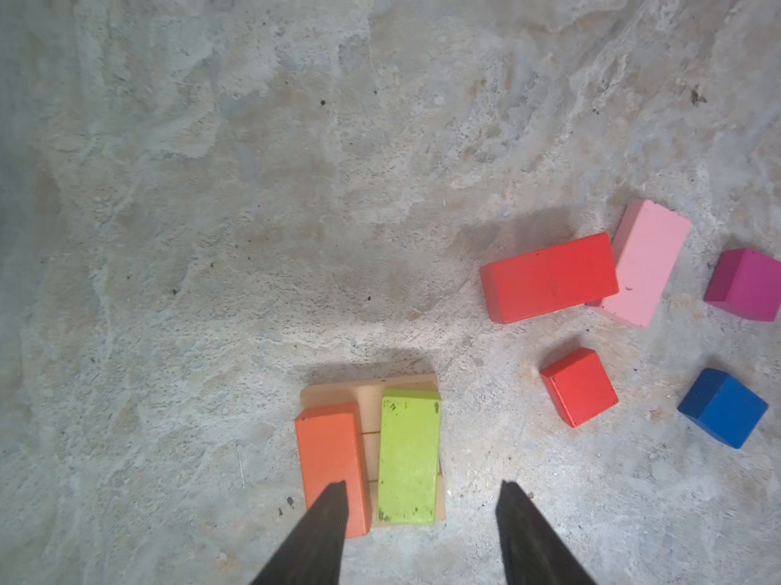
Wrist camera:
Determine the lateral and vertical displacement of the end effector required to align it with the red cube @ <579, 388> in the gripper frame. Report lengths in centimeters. Right by 8.4 centimeters; down by 2.8 centimeters.
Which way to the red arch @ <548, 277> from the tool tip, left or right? Right.
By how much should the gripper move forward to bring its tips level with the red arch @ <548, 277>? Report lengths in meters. 0.087 meters.
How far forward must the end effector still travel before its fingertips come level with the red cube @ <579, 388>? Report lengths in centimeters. 7.8 centimeters.
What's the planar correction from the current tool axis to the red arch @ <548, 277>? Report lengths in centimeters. Right by 6.1 centimeters; up by 2.9 centimeters.
